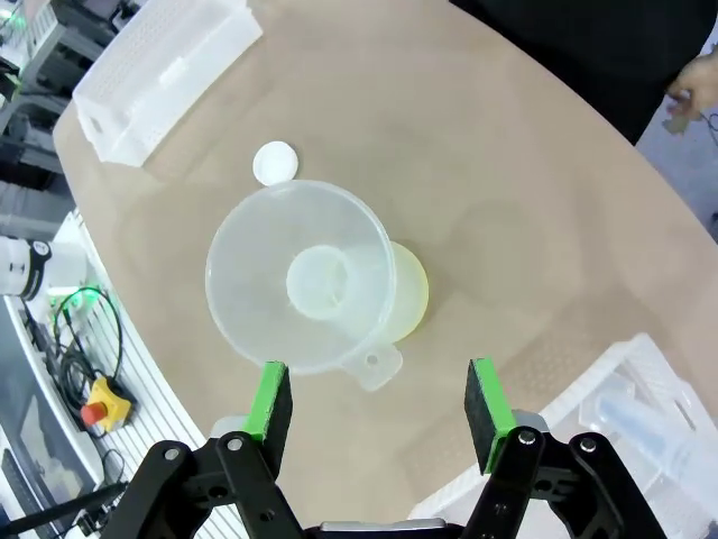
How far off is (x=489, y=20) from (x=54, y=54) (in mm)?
2174

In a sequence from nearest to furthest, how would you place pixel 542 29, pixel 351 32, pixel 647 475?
pixel 647 475, pixel 542 29, pixel 351 32

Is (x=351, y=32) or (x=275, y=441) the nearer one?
(x=275, y=441)

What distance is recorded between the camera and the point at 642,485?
1.053 feet

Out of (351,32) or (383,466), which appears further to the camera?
(351,32)

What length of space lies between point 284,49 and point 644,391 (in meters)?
0.588

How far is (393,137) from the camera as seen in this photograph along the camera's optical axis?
1.403 feet

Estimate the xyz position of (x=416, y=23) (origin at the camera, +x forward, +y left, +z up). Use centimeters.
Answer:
(43.1, -6.7, 30.8)

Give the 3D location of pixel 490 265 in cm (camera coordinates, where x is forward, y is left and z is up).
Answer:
(38.9, -12.7, 0.9)

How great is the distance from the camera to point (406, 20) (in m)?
0.435

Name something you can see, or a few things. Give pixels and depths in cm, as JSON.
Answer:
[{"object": "funnel", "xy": [304, 282], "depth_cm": 25.9}, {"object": "yellow solution", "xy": [412, 294], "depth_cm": 37.4}]

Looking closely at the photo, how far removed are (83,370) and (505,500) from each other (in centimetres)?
85.8

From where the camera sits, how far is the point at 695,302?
0.323m

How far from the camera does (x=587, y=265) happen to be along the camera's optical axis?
362 millimetres

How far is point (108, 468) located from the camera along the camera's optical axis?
0.677 m

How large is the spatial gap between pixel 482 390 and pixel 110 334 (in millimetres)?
788

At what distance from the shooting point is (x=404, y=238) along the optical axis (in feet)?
1.363

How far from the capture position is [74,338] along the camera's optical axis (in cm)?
67.9
